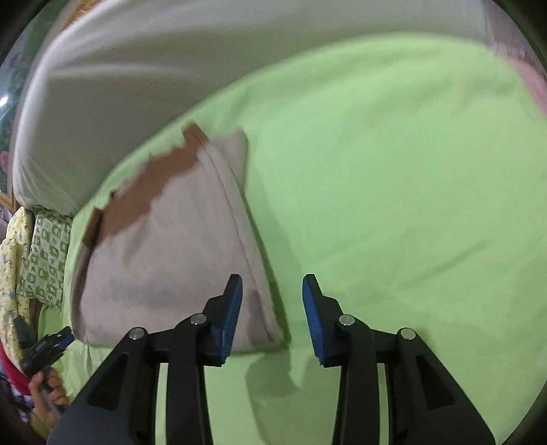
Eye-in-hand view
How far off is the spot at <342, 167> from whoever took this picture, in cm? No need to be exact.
18 cm

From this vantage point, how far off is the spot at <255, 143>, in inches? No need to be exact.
10 in

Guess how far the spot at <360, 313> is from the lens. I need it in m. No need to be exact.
0.13 m

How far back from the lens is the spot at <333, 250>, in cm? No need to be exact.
16 cm

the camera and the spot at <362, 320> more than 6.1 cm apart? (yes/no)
Yes

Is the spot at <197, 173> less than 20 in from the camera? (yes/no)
Yes

